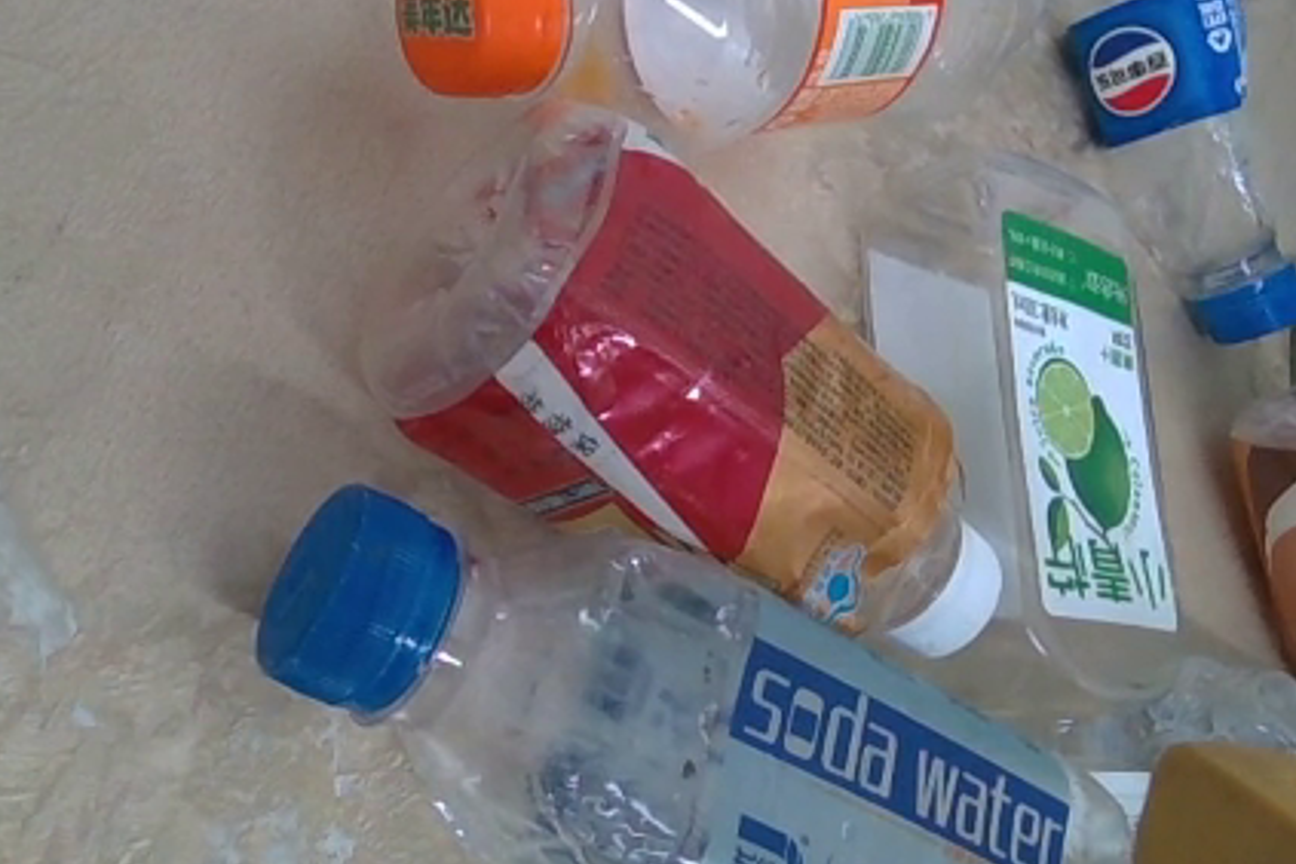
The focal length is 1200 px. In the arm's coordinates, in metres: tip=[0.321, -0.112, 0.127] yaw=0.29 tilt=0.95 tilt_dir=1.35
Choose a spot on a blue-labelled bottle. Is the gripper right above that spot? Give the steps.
Blue-labelled bottle: at (690, 764)
Going straight down, the gripper lands at: (116, 795)
Offset right in the picture ≈ 0.067 m
Offset up in the picture ≈ 0.005 m
Picture right, in the arm's axes = (cos(yaw), sin(yaw)) = (cos(0.29), sin(0.29)) = (0.958, 0.286)
Picture up, in the arm's axes = (-sin(yaw), cos(yaw)) = (-0.286, 0.958)
Move = offset right × picture right + offset up × picture up = 0.067 × (0.958, 0.286) + 0.005 × (-0.286, 0.958) = (0.063, 0.024) m
Goal = tip + move = (0.321, -0.112) + (0.063, 0.024) = (0.384, -0.088) m
Distance to move = √(0.063² + 0.024²) = 0.067 m
Lined up (within 0.02 m)? 0.067 ≥ 0.02, so no
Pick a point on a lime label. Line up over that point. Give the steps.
Lime label: at (1070, 301)
Going straight down, the gripper lands at: (116, 795)
Offset right in the picture ≈ 0.195 m
Offset up in the picture ≈ 0.110 m
Picture right, in the arm's axes = (cos(yaw), sin(yaw)) = (cos(0.29), sin(0.29)) = (0.958, 0.286)
Picture up, in the arm's axes = (-sin(yaw), cos(yaw)) = (-0.286, 0.958)
Move = offset right × picture right + offset up × picture up = 0.195 × (0.958, 0.286) + 0.110 × (-0.286, 0.958) = (0.155, 0.161) m
Goal = tip + move = (0.321, -0.112) + (0.155, 0.161) = (0.476, 0.049) m
Distance to move = √(0.155² + 0.161²) = 0.223 m
Lined up before the move (within 0.02 m)? 0.223 ≥ 0.02, so no
